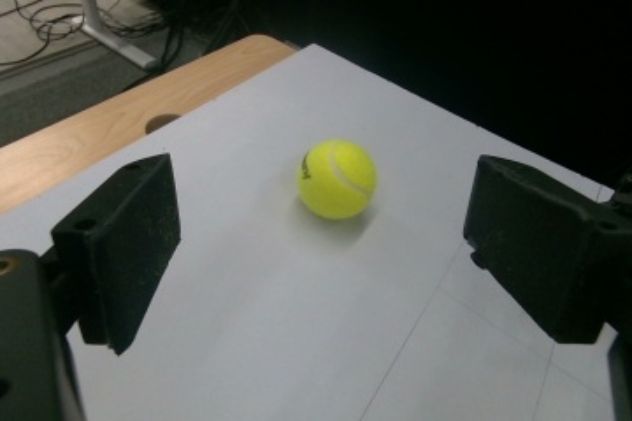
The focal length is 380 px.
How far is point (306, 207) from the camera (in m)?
0.346
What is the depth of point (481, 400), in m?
0.255
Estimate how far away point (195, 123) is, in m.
0.401
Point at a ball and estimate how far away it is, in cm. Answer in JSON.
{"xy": [339, 181], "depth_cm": 29.4}
